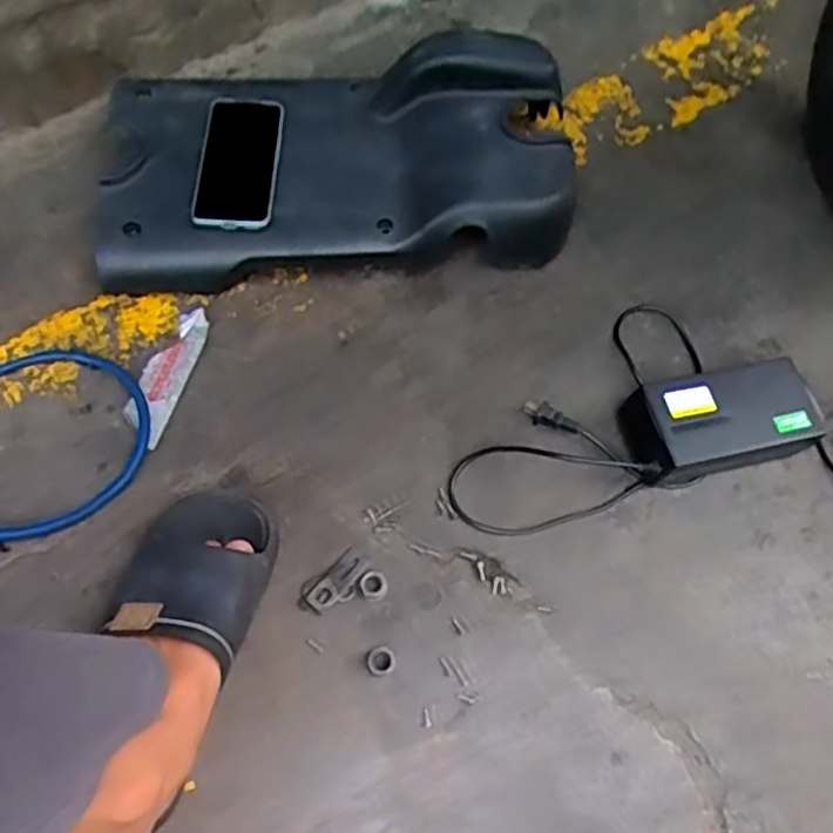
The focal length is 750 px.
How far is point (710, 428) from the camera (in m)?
0.681
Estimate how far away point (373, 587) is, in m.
0.657
